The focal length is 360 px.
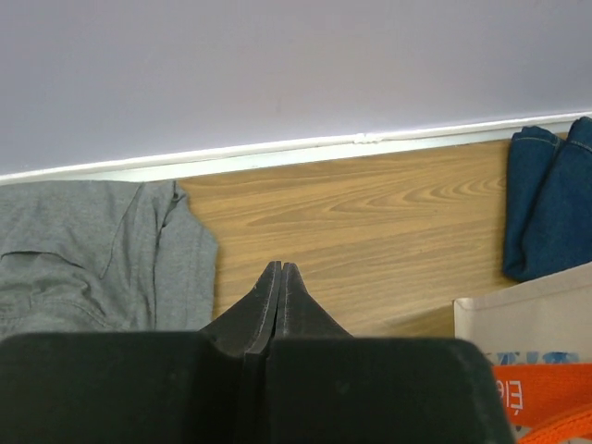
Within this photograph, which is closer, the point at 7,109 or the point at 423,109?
the point at 7,109

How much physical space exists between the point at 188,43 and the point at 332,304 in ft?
0.937

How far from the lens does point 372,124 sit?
465 millimetres

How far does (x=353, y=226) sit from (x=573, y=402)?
10.20 inches

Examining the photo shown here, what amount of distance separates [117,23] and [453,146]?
401 millimetres

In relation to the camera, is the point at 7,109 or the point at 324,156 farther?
the point at 324,156

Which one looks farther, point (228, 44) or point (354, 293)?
point (354, 293)

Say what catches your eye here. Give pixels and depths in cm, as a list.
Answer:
- bag [518,318]: 29.2 cm
- back wall rail [370,141]: 47.4 cm

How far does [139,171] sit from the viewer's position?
43.9cm

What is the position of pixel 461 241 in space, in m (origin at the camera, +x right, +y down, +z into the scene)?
(0.190, 0.018, 0.422)

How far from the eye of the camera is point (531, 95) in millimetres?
463

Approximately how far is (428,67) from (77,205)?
0.403 m

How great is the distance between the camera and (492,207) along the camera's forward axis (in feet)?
1.450

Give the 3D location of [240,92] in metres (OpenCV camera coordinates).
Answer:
(-0.060, -0.139, 0.377)

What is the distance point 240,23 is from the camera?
0.303 meters

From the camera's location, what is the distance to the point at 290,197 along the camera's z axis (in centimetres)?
43.2

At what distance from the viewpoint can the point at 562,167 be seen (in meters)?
0.425

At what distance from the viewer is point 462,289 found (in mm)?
400
